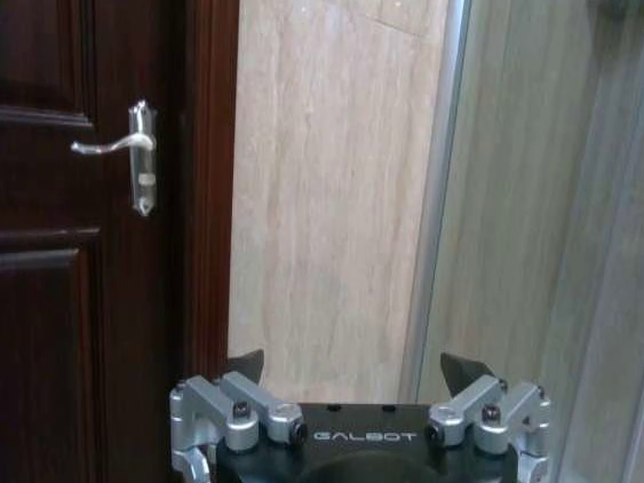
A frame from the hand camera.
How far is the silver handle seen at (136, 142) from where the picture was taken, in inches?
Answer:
24 in.
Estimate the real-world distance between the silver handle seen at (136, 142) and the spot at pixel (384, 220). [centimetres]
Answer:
49 cm.
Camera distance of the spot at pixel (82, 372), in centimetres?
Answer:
65 cm.
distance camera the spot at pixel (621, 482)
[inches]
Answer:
24 in.
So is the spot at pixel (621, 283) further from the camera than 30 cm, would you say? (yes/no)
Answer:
Yes.
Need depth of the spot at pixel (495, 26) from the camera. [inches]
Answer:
29 in.
